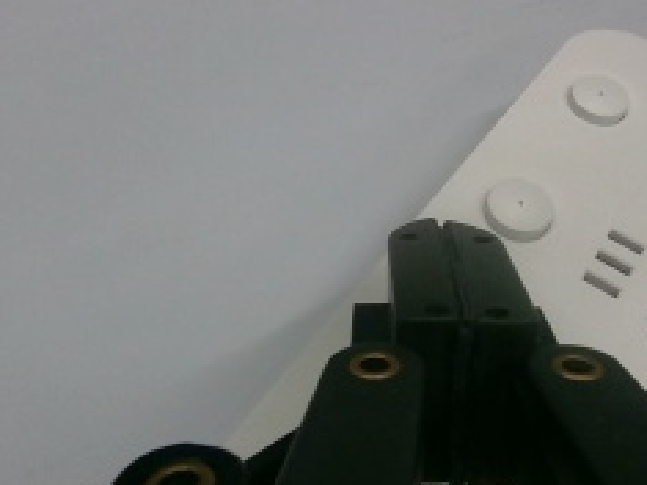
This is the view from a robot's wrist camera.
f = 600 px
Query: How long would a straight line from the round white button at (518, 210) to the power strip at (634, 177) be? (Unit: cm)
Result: 3.1 centimeters
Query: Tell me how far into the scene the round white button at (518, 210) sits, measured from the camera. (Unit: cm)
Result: 12.8 centimeters
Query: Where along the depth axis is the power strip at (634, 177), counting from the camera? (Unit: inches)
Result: 5.4 inches
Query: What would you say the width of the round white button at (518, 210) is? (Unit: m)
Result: 0.014 meters
